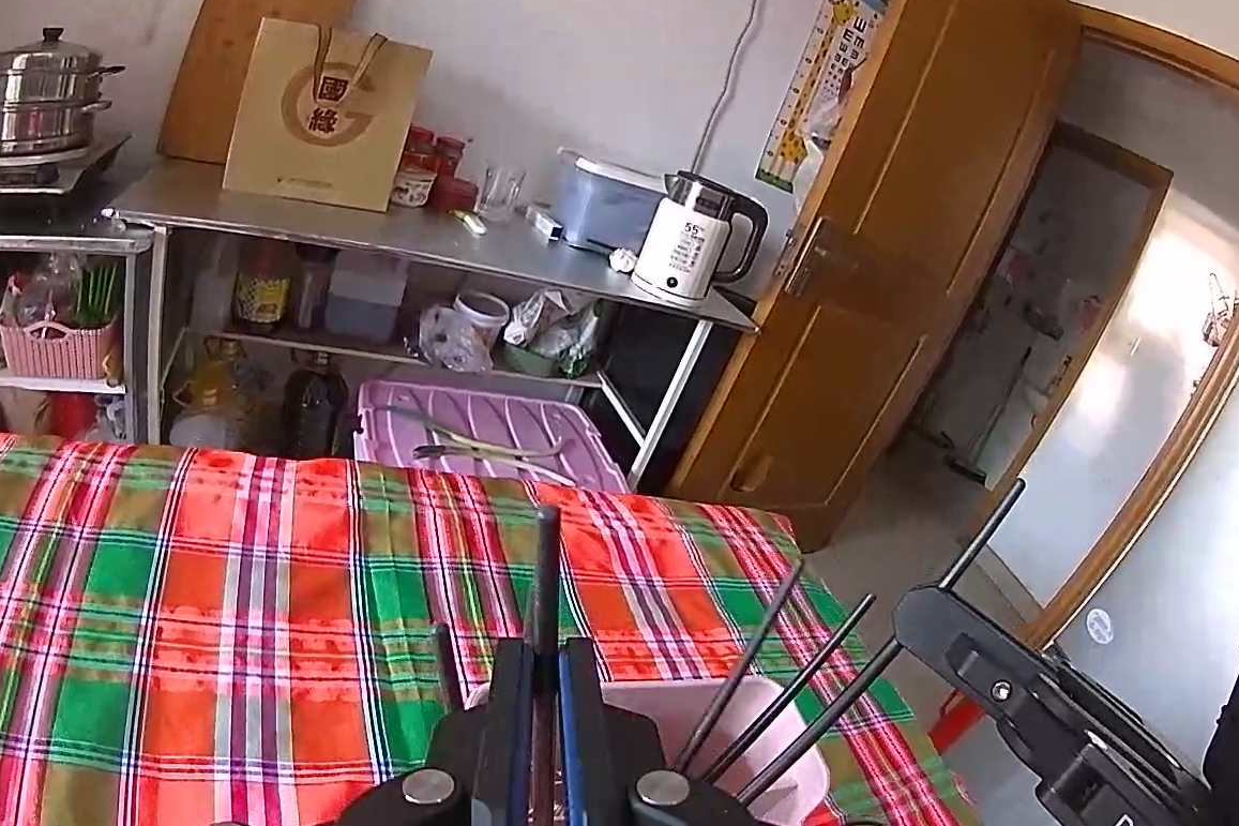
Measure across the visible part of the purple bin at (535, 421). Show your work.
Physical size ≈ 53.8 cm
Edge pixels: (358, 412), (602, 443)
Size in pixels = √((602 - 358)² + (443 - 412)²) = 246 px
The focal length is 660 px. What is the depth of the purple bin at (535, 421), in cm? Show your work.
Depth = focal length × physical size / size in pixels = 660 × 53.8 / 246 = 144.3 cm
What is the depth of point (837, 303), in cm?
134.3
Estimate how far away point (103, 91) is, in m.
0.945
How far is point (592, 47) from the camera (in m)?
1.234
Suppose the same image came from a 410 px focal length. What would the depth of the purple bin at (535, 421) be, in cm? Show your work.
Depth = focal length × physical size / size in pixels = 410 × 53.8 / 246 = 89.7 cm
